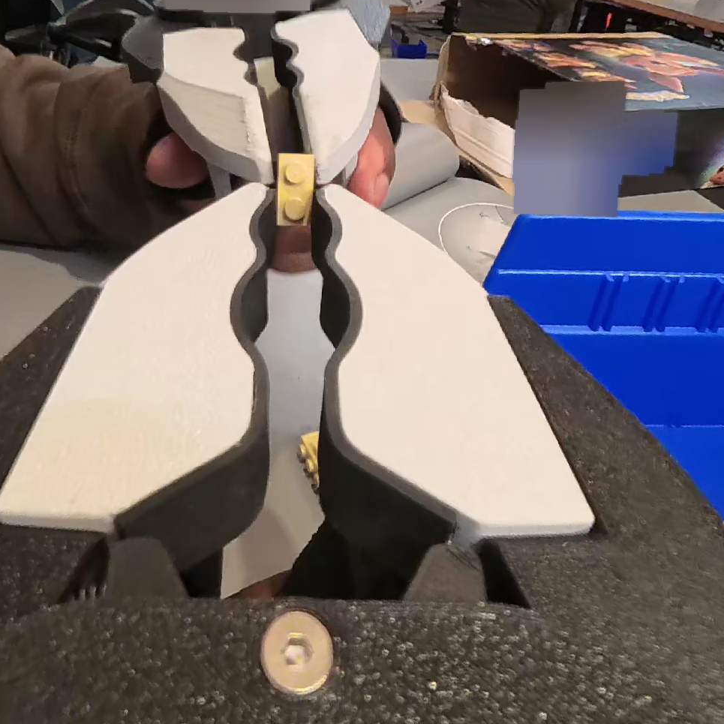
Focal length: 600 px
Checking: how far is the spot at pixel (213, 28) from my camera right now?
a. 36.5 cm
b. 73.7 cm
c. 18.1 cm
c
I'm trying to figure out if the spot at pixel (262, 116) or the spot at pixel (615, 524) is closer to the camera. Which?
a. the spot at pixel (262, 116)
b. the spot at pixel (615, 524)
b
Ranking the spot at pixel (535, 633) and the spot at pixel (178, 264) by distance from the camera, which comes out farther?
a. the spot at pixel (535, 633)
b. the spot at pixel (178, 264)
b
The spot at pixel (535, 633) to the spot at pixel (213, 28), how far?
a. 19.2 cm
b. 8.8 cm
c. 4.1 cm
a
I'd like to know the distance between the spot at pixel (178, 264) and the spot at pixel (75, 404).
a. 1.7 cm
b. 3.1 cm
b
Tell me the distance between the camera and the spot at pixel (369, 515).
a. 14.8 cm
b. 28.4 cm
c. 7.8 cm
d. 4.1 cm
c
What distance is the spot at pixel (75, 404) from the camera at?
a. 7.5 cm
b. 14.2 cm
a
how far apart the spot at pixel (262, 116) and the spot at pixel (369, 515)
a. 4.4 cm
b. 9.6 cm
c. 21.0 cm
b
